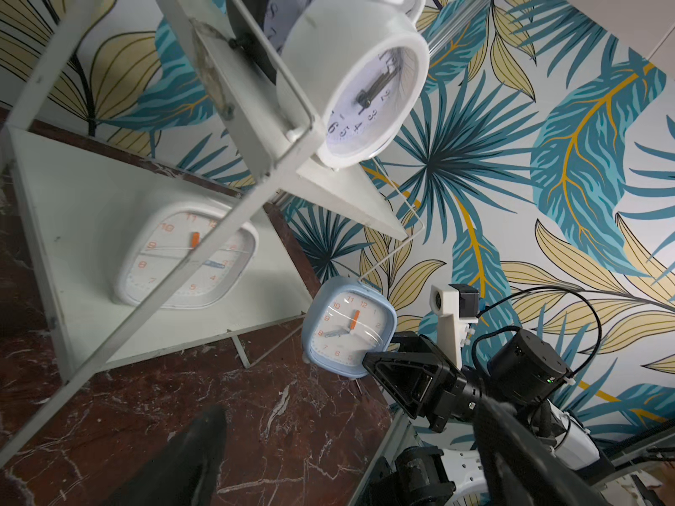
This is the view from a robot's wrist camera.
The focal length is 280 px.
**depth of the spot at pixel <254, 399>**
roughly 0.456 metres

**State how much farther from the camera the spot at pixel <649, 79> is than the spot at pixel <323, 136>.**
roughly 0.472 metres

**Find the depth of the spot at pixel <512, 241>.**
roughly 0.698 metres

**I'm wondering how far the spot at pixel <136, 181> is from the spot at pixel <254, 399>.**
roughly 0.334 metres

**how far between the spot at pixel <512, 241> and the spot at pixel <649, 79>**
roughly 0.428 metres

